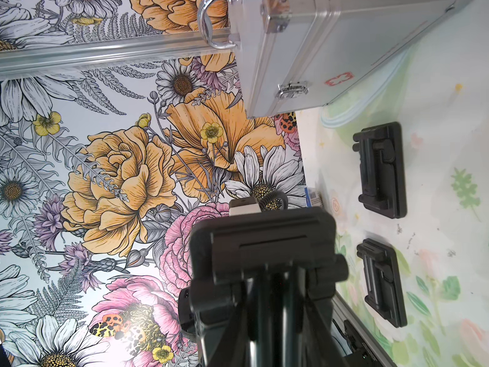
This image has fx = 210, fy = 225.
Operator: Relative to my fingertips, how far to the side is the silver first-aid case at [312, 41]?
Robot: 28 millimetres right, roughly.
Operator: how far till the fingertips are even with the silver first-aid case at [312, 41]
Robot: 135 millimetres forward.
